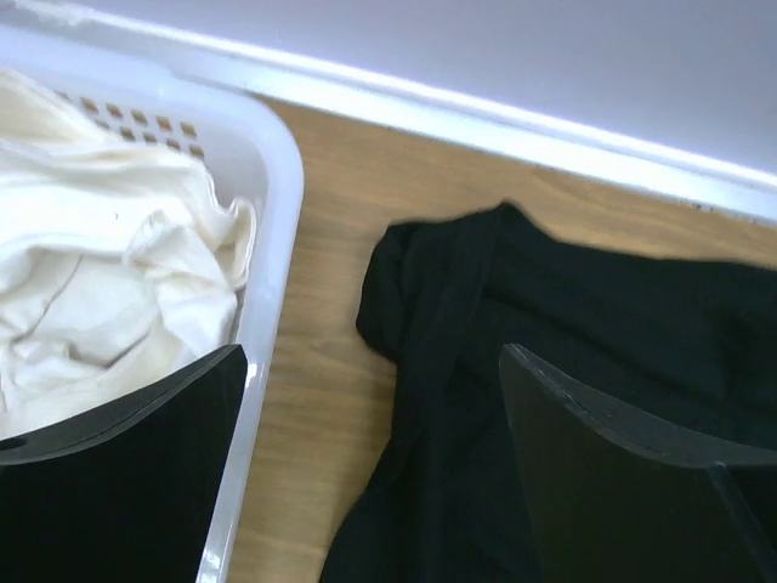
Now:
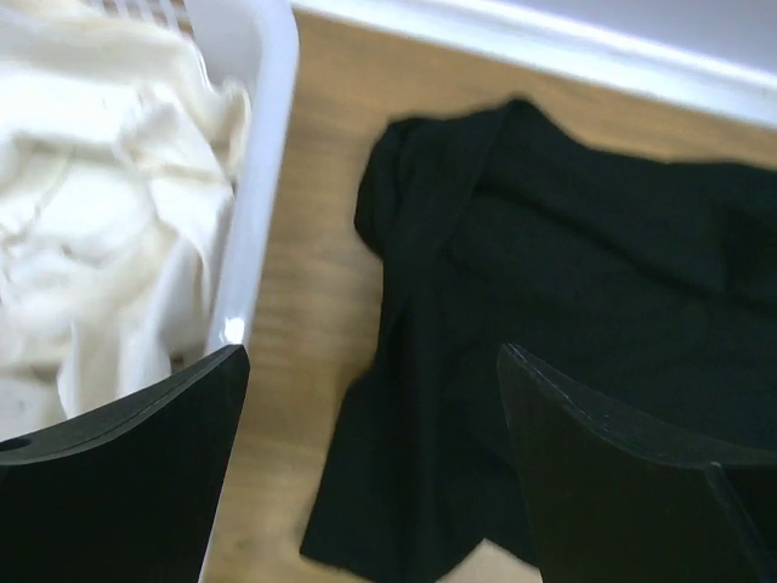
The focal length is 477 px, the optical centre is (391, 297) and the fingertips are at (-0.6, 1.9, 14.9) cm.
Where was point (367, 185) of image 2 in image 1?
[369, 285]
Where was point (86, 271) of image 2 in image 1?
[91, 373]
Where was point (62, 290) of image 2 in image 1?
[66, 392]
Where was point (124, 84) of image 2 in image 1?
[136, 197]
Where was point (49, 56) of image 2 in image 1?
[67, 174]
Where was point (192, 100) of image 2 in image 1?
[200, 215]
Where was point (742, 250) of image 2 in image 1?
[738, 349]
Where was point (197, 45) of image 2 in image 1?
[206, 167]
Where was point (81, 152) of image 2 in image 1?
[90, 252]
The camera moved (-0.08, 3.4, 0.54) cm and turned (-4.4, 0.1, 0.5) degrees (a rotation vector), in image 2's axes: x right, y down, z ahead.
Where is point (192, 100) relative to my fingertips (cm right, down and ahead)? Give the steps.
Match in image 1: (200, 215)
Lens distortion: small
Without the rotation = (200, 215) rotated by (4.4, -0.1, -0.5) degrees = (195, 178)
Parallax in y = 178 - 100 = 78 px
Pixels from centre = 178 - 297 = -119 px
Depth = (focal length * move down - pixels from centre * move ahead) / parallax = (477 * 3.4 - (-119) * 0.54) / 78 = (1621.8 - (-64.26)) / 78 = 1686.06 / 78 = 21.6 cm
Right of the camera ~ -9.1 cm
Down from the camera ~ -9.0 cm
From the fingertips = (right, down, depth) - fingertips = (-9.1, -9.0, 21.6) - (-0.6, 1.9, 14.9) = (-8.5, -10.9, 6.7) cm
Between the fingers? no
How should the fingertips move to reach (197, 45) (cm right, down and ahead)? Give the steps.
Match in image 1: (206, 167)
Lens distortion: small
Without the rotation = (206, 167) rotated by (4.4, -0.1, -0.5) degrees = (199, 128)
Parallax in y = 128 - 45 = 83 px
Pixels from centre = 128 - 297 = -169 px
Depth = (focal length * move down - pixels from centre * move ahead) / parallax = (477 * 3.4 - (-169) * 0.54) / 83 = (1621.8 - (-91.26)) / 83 = 1713.06 / 83 = 20.6 cm
Right of the camera ~ -8.5 cm
Down from the camera ~ -11.0 cm
From the fingertips = (right, down, depth) - fingertips = (-8.5, -11.0, 20.6) - (-0.6, 1.9, 14.9) = (-7.9, -12.9, 5.7) cm
Between the fingers? no
